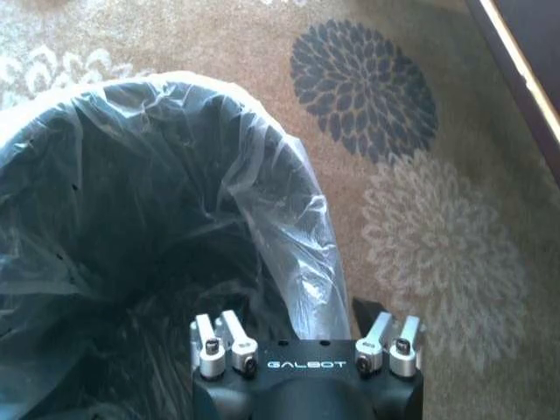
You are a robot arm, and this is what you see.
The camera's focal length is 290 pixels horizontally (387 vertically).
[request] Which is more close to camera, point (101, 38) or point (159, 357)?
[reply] Point (159, 357)
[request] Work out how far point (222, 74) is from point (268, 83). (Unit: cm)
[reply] ~9.6 centimeters
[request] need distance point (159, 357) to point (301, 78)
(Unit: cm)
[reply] ~50.7 centimeters
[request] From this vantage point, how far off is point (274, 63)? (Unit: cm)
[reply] ~64.0 centimeters
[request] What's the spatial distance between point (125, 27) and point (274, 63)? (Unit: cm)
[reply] ~31.7 centimeters
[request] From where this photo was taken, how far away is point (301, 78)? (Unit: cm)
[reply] ~64.1 centimeters
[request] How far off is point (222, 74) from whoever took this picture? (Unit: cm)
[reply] ~59.6 centimeters
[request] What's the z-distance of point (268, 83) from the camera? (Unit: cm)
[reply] ~61.1 centimeters
